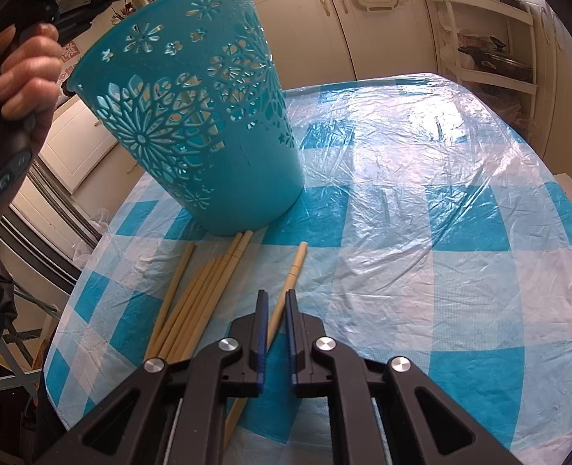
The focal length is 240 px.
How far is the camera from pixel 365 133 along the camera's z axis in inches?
8.22

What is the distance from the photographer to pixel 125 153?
101.1cm

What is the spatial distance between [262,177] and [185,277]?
0.094 metres

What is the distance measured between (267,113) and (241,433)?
17.3cm

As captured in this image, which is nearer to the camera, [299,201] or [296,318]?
[296,318]

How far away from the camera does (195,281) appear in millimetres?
155

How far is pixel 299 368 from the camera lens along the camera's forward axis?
68mm

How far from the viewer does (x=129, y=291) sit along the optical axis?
0.179 m

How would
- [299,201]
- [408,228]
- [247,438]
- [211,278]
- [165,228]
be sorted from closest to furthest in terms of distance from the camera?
[247,438] → [408,228] → [211,278] → [299,201] → [165,228]

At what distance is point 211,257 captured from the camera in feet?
0.564

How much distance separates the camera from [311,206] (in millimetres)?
172

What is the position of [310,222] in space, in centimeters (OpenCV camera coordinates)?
(1.7, -0.6, 16.2)

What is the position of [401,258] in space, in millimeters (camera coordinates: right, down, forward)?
(65, 14, 123)

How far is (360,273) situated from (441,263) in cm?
4.8

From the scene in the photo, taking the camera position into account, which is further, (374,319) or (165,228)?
(165,228)

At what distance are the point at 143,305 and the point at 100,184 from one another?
1.111m

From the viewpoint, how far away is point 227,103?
0.106 meters

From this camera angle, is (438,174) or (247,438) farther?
(438,174)

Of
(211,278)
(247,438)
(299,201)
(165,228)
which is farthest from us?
(165,228)

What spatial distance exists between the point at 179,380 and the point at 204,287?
9.2 centimetres

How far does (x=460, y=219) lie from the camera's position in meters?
0.122

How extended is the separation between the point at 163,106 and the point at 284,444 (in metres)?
0.168

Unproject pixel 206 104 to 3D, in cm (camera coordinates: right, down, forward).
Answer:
(-3.8, -6.2, 10.0)
